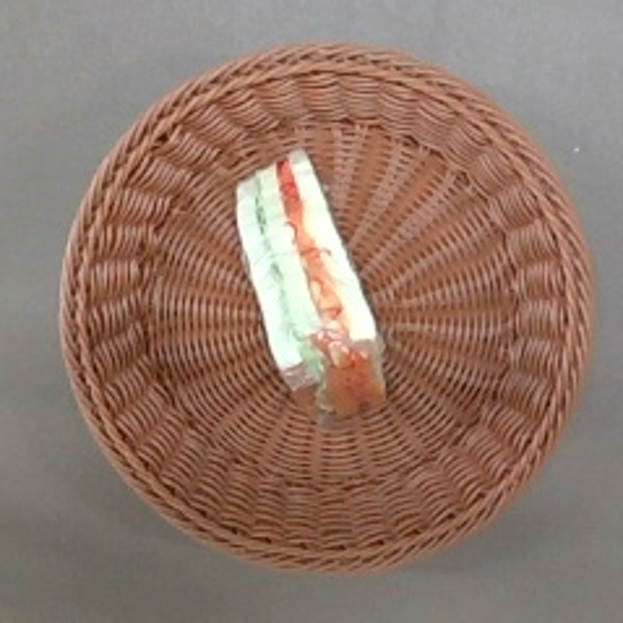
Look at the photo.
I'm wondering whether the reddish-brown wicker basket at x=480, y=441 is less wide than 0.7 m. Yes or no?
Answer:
yes
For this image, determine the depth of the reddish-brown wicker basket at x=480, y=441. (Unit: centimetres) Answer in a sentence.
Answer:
The reddish-brown wicker basket at x=480, y=441 sits 59.1 cm from the camera.
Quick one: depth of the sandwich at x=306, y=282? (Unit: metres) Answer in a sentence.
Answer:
From the lens, the sandwich at x=306, y=282 is about 0.504 m away.
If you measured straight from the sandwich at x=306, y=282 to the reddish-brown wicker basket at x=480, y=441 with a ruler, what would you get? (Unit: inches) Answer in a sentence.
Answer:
The distance of the sandwich at x=306, y=282 from the reddish-brown wicker basket at x=480, y=441 is about 6.2 in.
